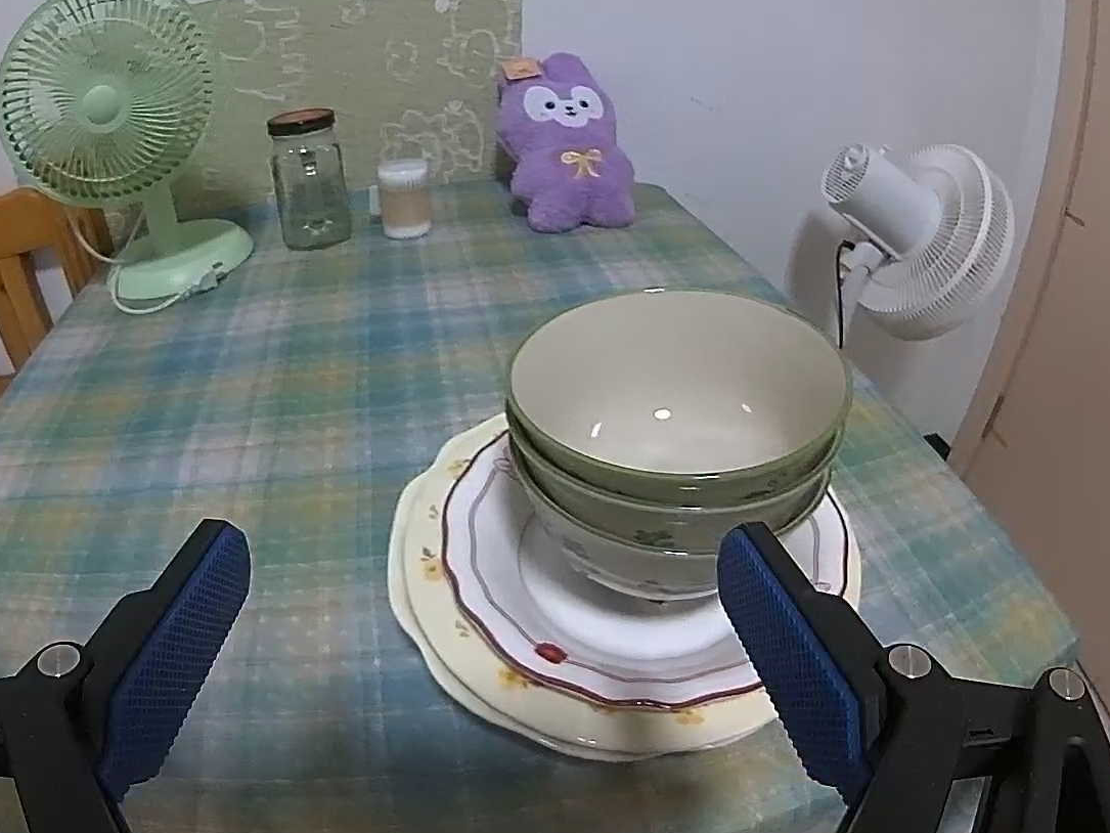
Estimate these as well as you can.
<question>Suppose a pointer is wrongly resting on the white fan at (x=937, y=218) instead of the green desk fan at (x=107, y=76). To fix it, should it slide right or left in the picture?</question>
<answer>Left</answer>
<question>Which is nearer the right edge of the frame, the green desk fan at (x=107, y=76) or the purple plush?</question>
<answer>The purple plush</answer>
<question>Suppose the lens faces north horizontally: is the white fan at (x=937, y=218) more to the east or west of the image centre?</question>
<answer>East</answer>
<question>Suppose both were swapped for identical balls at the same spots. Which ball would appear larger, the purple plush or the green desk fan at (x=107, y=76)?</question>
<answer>The green desk fan</answer>
